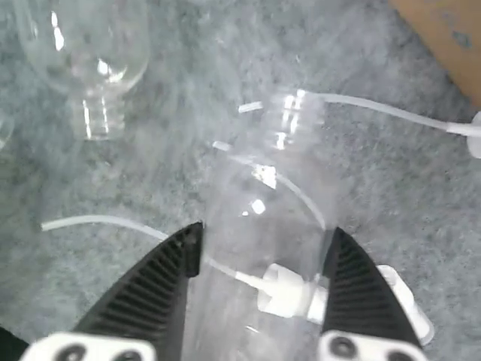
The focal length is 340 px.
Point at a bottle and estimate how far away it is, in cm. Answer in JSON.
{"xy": [86, 47], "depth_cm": 14.7}
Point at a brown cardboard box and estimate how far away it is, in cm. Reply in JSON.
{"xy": [448, 24], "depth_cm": 12.5}
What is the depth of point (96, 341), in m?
0.07
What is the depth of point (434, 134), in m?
0.17
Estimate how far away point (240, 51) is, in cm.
15.1
